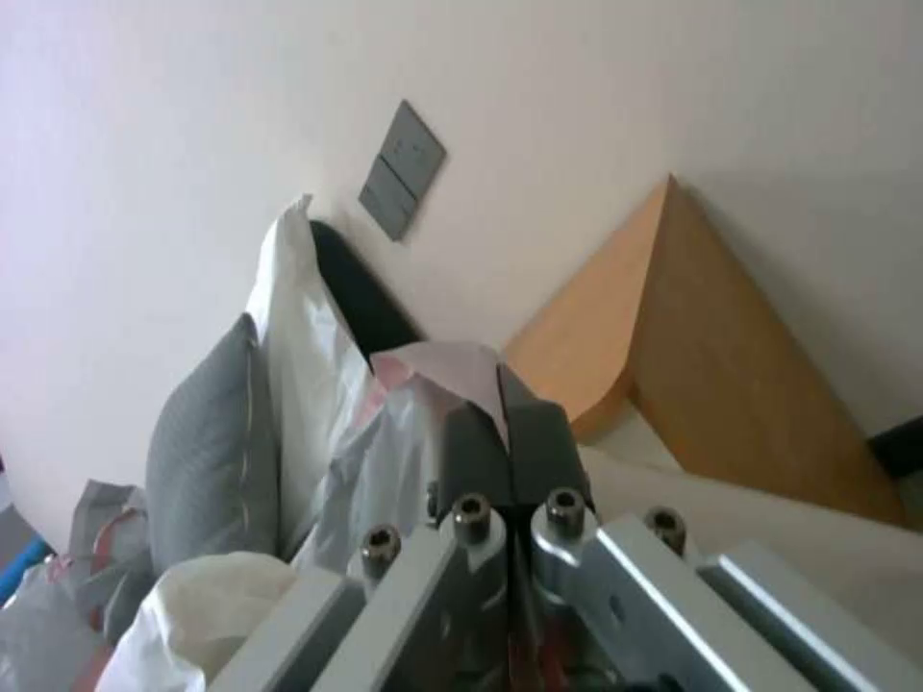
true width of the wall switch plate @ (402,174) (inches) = 3.8
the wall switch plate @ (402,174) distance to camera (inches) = 28.8
